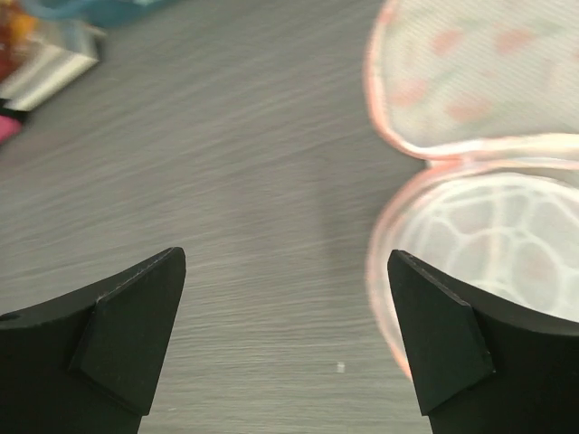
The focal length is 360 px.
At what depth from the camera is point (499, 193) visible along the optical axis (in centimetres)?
24.6

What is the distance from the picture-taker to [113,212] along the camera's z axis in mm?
401

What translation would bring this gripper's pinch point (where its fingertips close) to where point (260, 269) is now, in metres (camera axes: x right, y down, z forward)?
(-0.025, 0.031, 0.173)

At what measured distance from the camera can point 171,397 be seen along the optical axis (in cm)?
35.7

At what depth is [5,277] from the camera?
477 mm

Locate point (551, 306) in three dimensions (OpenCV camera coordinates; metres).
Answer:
(0.173, 0.060, 0.232)

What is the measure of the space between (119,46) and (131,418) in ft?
1.395

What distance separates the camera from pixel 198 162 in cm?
35.6

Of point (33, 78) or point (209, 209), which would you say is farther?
point (33, 78)

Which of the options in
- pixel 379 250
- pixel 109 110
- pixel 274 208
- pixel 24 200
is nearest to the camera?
pixel 379 250

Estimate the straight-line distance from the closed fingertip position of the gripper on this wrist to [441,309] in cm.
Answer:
6.8

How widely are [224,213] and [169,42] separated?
20.0cm

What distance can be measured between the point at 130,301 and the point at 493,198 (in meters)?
0.241

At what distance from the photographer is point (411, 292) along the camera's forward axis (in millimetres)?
124

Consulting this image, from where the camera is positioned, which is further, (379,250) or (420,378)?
(379,250)

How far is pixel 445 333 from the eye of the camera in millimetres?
97

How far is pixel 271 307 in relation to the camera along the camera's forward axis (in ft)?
1.038

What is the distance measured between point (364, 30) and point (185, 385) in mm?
368

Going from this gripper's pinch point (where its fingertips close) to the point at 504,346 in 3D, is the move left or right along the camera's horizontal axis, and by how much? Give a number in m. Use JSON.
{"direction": "right", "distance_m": 0.046}

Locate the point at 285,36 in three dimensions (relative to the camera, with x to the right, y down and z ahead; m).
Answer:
(-0.005, -0.165, 0.323)

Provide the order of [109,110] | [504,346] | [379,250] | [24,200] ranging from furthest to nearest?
[24,200], [109,110], [379,250], [504,346]

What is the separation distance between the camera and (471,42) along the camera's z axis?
0.845 feet

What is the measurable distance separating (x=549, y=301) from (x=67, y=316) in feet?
0.895

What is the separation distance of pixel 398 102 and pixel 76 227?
38.8 centimetres

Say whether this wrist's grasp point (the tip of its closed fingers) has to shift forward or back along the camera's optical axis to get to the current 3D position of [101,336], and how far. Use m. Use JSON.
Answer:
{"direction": "back", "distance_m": 0.062}

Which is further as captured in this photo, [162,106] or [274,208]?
[162,106]

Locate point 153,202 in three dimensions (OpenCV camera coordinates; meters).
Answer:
(-0.147, -0.016, 0.377)
